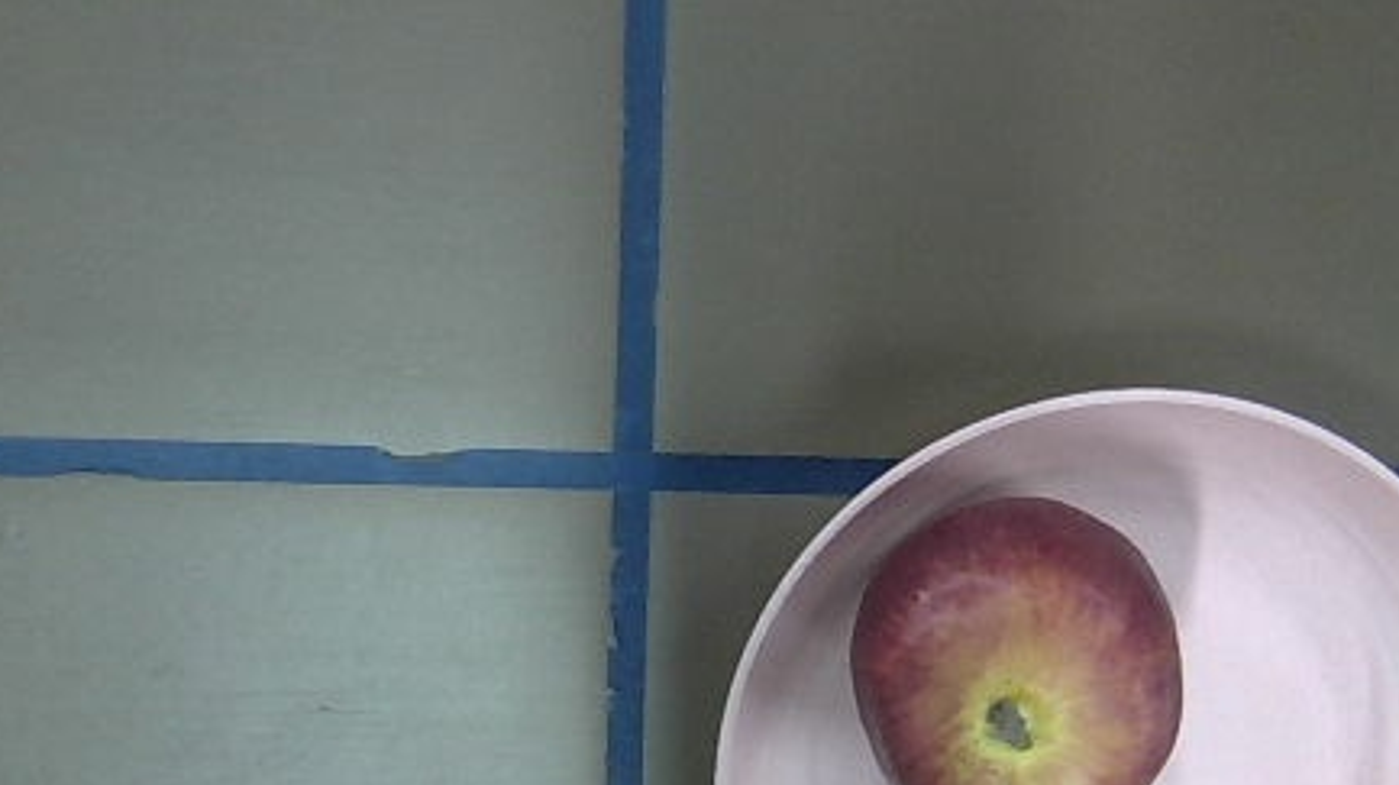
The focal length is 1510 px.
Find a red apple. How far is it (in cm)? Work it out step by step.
Position in the image: (1019, 676)
Edge pixels: (863, 725), (1169, 623)
Apparent size = sqrt((1169 - 863)^2 + (725 - 623)^2) = 323 px
Actual size: about 6.9 cm
Distance = focal length * actual size / apparent size = 1510 * 6.9 / 323 = 32.3 cm
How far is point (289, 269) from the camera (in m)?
0.370
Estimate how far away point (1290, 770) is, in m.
0.392
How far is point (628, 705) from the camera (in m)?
0.393
